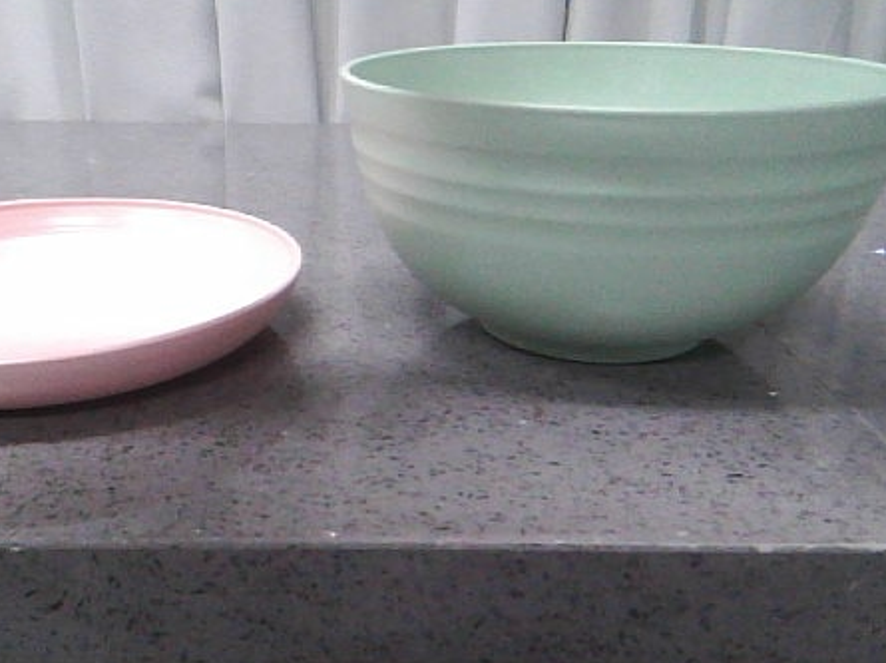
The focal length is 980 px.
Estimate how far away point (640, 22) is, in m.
0.816
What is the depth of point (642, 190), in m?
0.276
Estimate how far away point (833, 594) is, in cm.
25.3
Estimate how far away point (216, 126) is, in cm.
83.8
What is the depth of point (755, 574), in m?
0.252
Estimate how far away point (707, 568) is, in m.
0.252
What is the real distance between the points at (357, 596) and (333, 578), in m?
0.008
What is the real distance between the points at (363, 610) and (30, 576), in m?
0.087
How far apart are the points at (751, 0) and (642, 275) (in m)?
0.618
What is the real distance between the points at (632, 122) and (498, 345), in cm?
11.7
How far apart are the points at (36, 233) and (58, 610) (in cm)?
24.8
